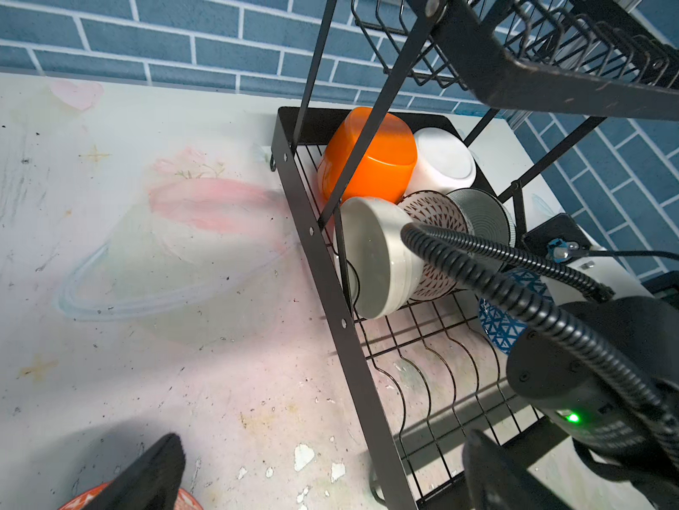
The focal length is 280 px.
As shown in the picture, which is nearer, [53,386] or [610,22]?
[53,386]

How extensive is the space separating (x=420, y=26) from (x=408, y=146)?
0.19 metres

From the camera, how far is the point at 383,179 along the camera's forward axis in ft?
1.03

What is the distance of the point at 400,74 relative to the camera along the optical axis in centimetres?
16.8

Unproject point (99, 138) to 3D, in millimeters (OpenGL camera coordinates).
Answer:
(-278, 125, -320)

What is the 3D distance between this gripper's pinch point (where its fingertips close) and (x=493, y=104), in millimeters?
147

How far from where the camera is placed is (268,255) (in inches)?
12.89

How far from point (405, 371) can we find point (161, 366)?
24.7 cm

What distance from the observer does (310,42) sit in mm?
435

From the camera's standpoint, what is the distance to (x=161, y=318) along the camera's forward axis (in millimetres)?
259

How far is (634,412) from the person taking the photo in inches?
4.28

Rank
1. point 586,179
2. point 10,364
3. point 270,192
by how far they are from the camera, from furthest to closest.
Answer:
point 586,179 > point 270,192 > point 10,364

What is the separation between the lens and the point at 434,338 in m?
0.35

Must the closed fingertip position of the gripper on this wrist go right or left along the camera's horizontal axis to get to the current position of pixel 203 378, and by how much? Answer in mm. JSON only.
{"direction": "left", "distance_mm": 119}

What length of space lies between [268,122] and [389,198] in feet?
0.73

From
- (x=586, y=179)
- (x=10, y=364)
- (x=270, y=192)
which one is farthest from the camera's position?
(x=586, y=179)

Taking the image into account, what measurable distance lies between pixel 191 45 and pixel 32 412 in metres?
0.42

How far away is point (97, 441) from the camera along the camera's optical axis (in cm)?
20.4

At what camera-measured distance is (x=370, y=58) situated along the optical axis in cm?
48.6

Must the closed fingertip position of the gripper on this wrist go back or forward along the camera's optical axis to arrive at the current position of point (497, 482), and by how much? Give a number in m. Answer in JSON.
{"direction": "back", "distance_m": 0.019}

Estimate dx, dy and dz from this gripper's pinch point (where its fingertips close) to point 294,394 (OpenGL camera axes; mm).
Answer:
(-39, -72, -179)

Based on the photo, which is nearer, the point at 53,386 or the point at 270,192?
the point at 53,386

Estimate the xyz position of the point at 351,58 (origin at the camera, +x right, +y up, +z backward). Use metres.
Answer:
(0.017, 0.292, -0.476)

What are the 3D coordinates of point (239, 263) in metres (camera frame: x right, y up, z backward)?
(-0.112, -0.010, -0.311)

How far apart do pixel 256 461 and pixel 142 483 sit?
20.5 cm

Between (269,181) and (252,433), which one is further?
(269,181)

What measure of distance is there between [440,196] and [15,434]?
1.318 ft
